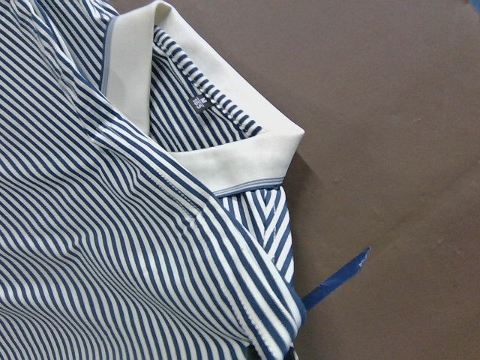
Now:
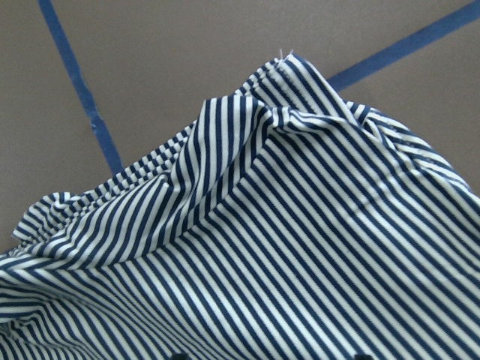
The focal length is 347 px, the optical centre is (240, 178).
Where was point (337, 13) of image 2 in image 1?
out of view
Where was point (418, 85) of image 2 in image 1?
out of view
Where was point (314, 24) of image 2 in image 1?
out of view
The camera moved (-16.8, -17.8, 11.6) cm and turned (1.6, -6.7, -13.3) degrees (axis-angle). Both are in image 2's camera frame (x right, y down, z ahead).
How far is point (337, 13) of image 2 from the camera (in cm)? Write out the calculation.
Match in image 1: out of view, so can't triangulate
Depth by eye ≈ 21.0 cm
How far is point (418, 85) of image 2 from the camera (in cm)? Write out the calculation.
Match in image 1: out of view, so can't triangulate
Depth by eye ≈ 19.7 cm
